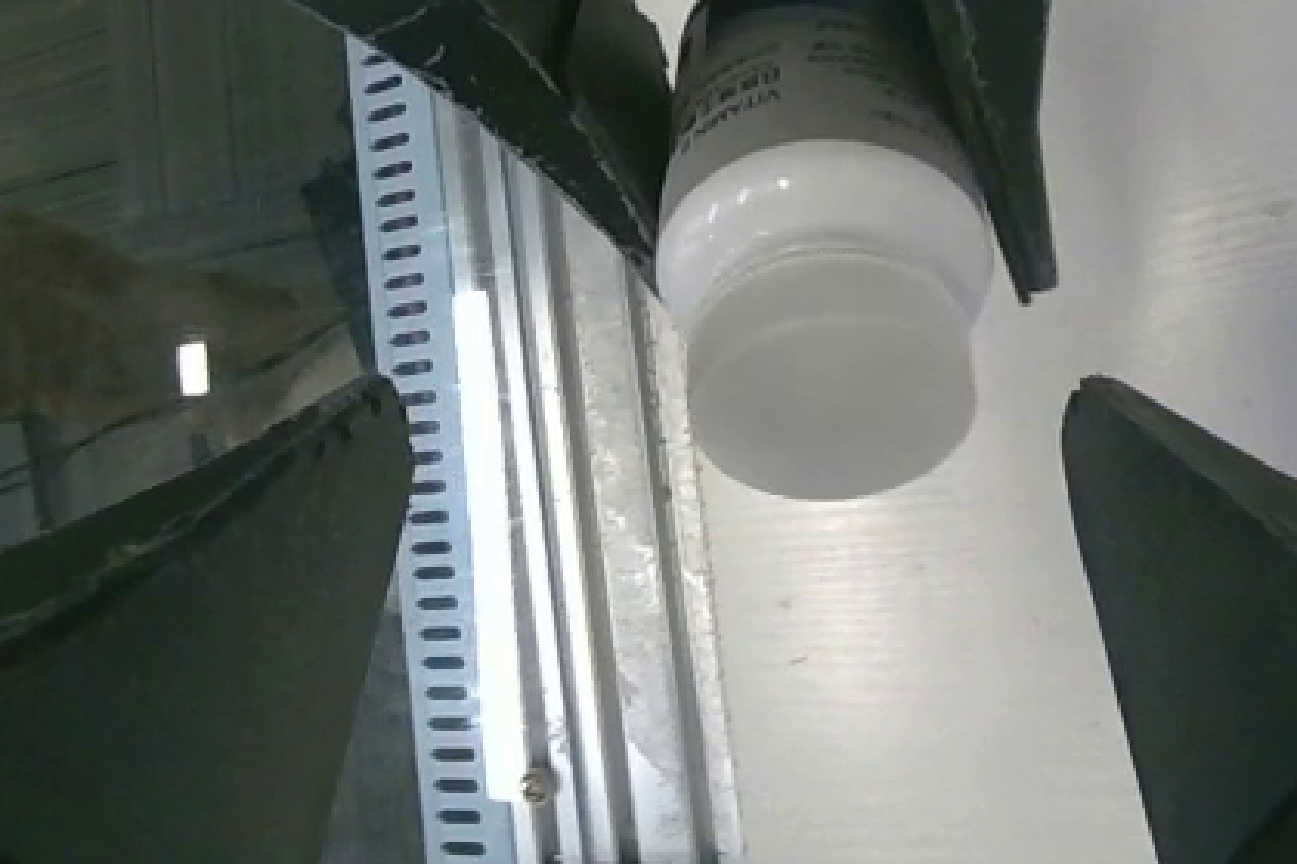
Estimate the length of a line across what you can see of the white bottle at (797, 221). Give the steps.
Physical size ≈ 4.6 cm
Edges: (663, 221), (982, 221)
Size in pixels = 982 − 663 = 319 px
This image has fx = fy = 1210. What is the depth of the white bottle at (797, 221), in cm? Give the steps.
Depth = focal length × physical size / size in pixels = 1210 × 4.6 / 319 = 17.4 cm
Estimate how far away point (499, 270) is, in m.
0.435
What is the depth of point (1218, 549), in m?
0.103
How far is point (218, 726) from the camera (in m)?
0.095
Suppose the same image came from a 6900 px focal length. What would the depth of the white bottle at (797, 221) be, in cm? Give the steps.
Depth = focal length × physical size / size in pixels = 6900 × 4.6 / 319 = 99.5 cm
